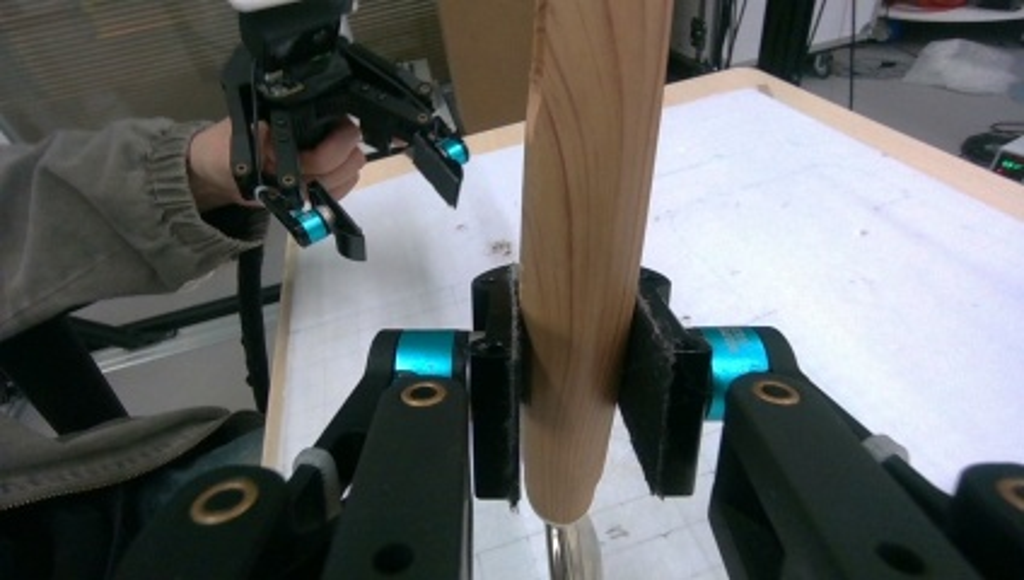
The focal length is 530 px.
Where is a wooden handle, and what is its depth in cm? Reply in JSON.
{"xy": [600, 37], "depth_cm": 6.7}
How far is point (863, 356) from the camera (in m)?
0.290
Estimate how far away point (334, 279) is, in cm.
42.6
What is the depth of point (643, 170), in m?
0.078
